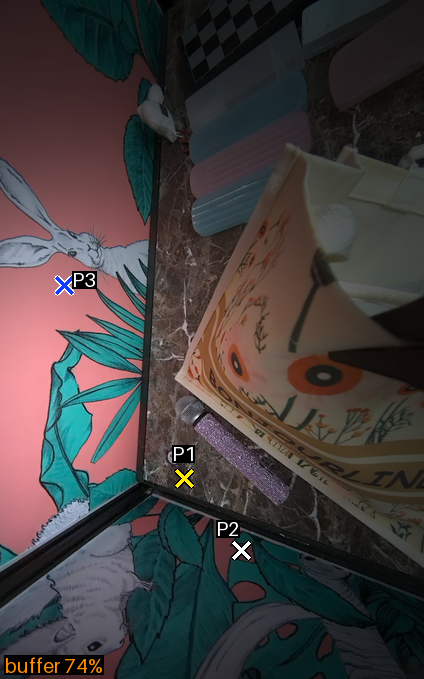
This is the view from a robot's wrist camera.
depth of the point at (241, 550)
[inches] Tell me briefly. The scene depth at the point at (241, 550) is 17.5 inches.
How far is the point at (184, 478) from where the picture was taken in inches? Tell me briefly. The point at (184, 478) is at a depth of 19.9 inches.
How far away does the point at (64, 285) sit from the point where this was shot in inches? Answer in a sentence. Seen from the camera, the point at (64, 285) lies at a depth of 16.7 inches.
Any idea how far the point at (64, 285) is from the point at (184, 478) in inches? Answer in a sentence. Between the point at (64, 285) and the point at (184, 478), the distance is 17.5 inches.
